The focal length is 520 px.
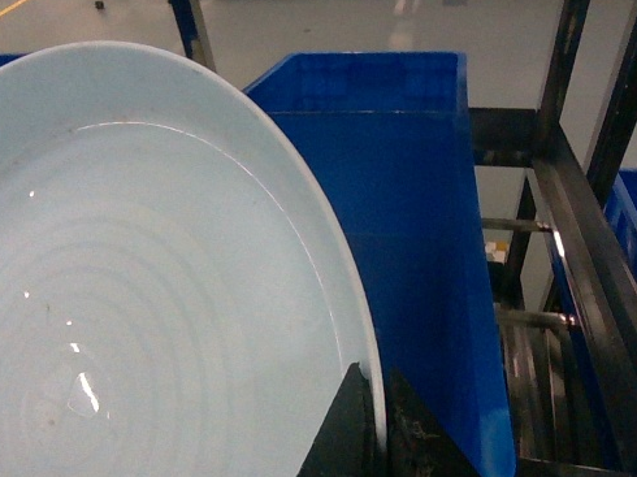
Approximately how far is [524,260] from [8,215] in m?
1.280

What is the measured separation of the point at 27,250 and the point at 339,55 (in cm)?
92.0

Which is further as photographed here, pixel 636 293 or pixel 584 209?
pixel 584 209

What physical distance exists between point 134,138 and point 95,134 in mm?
13

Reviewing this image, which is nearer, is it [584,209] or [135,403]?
[135,403]

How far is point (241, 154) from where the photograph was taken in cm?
11.8

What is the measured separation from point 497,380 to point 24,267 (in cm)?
22.5

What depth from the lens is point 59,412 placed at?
0.131 meters

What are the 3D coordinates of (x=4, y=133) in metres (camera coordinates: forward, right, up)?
(0.144, -0.086, 0.029)

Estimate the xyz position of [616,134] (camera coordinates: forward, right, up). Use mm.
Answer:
(912, 522, 182)

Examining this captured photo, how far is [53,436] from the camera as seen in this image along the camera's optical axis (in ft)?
0.426

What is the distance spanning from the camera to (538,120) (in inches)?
38.36

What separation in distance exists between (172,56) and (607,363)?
554 millimetres

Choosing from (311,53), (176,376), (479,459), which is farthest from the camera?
(311,53)

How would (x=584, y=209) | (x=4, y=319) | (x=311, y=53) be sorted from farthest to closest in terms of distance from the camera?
(x=311, y=53), (x=584, y=209), (x=4, y=319)

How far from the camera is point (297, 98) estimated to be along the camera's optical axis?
3.307 ft

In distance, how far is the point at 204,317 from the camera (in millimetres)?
121

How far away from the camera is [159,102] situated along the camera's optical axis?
0.415 feet

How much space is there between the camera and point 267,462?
0.353ft

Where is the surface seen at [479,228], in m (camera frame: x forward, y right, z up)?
(0.380, 0.117, 0.007)

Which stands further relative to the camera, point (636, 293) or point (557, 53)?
point (557, 53)

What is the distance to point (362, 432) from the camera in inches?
3.02

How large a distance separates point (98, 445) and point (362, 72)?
956 mm
